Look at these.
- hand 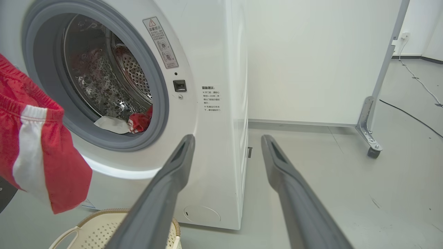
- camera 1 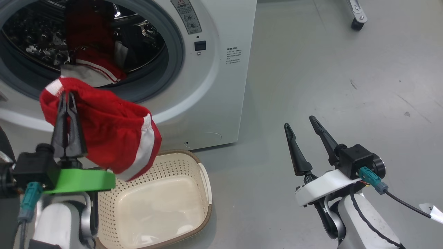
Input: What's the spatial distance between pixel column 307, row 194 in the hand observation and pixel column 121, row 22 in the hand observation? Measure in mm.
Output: 326 millimeters
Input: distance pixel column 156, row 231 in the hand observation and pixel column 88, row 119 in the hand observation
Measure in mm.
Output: 502 millimeters
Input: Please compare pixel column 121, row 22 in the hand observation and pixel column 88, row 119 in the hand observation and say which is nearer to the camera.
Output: pixel column 121, row 22 in the hand observation
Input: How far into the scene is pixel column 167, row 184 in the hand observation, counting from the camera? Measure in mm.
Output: 75 millimeters
